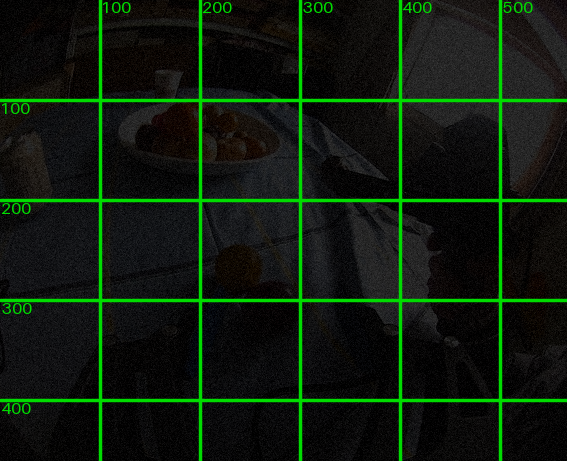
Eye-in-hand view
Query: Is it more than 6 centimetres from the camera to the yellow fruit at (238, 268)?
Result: Yes
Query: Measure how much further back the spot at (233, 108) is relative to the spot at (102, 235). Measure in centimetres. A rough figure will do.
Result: 35 centimetres
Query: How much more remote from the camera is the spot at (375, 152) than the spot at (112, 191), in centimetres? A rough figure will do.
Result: 124 centimetres
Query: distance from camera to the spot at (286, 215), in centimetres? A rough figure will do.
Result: 26 centimetres
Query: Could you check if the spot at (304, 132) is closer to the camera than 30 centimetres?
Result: No
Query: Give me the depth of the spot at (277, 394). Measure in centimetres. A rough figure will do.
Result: 12 centimetres
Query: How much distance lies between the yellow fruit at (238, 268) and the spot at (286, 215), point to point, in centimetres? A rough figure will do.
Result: 12 centimetres
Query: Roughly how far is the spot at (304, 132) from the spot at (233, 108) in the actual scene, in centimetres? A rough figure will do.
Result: 20 centimetres
